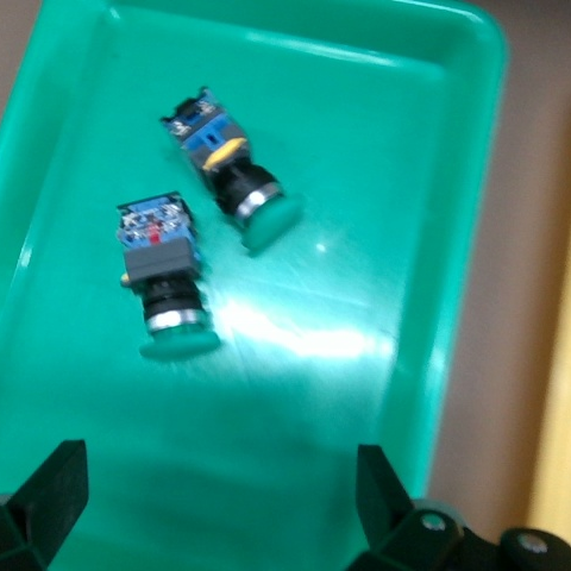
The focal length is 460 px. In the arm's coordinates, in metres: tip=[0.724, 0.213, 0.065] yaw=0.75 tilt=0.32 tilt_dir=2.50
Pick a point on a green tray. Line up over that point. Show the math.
Green tray: at (223, 451)
Going straight down, the gripper lands at: (242, 432)
Error right in the image ≈ -0.010 m
Error up in the image ≈ -0.009 m
Image right, in the arm's axes = (cos(yaw), sin(yaw)) = (cos(0.75), sin(0.75)) = (0.732, 0.682)
Image up, in the arm's axes = (-sin(yaw), cos(yaw)) = (-0.682, 0.732)
Move = error right × image right + error up × image up = -0.010 × (0.732, 0.682) + (-0.009) × (-0.682, 0.732) = (-0.001, -0.013) m
Target = tip + move = (0.724, 0.213) + (-0.001, -0.013) = (0.723, 0.200) m
Length of the move = √((-0.001)² + (-0.013)²) = 0.013 m
Lined up before the move (within 0.02 m)? 0.013 < 0.02, so yes
